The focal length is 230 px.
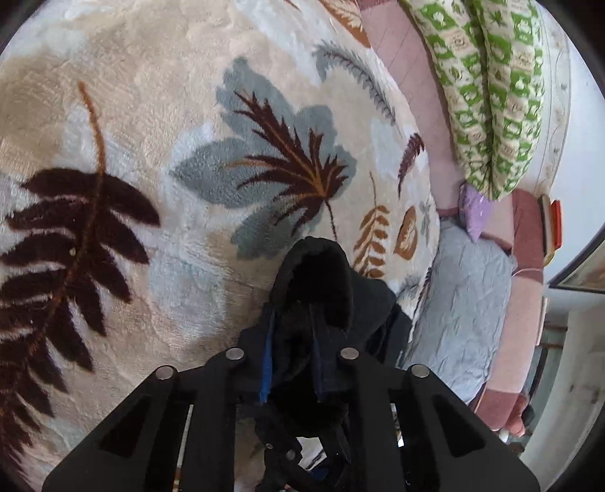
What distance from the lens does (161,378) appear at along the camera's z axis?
0.206 feet

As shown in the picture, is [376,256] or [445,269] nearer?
[376,256]

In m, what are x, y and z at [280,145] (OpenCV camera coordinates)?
(-0.007, -0.065, 0.138)

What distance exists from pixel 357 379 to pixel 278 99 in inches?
6.21

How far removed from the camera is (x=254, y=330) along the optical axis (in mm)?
98

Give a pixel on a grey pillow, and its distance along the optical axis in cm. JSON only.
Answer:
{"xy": [461, 302], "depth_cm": 56.4}

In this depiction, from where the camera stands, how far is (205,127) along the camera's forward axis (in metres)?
0.097

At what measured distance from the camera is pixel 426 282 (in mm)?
620

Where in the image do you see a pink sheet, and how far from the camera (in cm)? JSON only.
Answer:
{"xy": [419, 75], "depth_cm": 27.8}

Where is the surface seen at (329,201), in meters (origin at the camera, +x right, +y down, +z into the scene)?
(0.031, -0.038, 0.185)

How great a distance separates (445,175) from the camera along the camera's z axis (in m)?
0.489

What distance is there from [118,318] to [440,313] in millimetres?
736

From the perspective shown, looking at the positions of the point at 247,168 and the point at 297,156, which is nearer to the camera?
the point at 247,168

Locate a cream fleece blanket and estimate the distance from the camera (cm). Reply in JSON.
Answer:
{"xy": [151, 132], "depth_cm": 7.6}

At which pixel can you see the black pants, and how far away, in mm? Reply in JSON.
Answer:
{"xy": [317, 279], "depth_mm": 138}

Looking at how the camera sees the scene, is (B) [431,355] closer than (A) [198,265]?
No

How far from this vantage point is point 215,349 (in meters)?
0.114

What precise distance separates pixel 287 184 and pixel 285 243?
0.039m

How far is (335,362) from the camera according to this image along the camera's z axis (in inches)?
3.10

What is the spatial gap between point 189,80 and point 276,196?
85 mm

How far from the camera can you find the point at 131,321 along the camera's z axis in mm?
78
